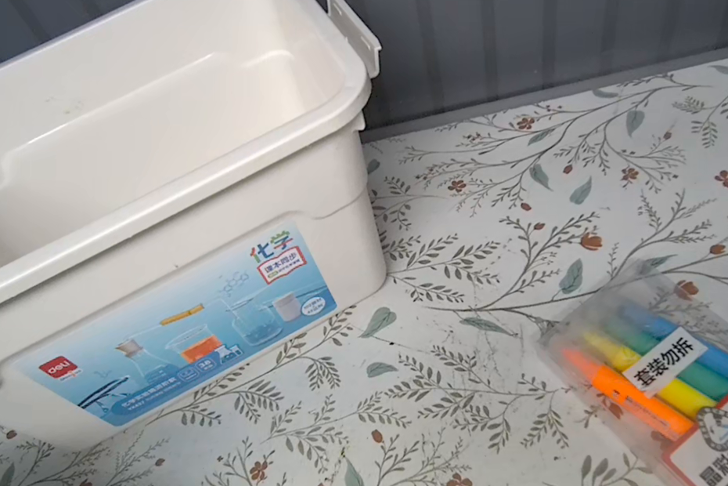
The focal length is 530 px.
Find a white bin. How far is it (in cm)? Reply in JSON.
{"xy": [88, 194], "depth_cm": 45.2}
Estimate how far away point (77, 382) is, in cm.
33.6
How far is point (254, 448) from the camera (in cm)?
37.3
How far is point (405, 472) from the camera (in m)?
0.340
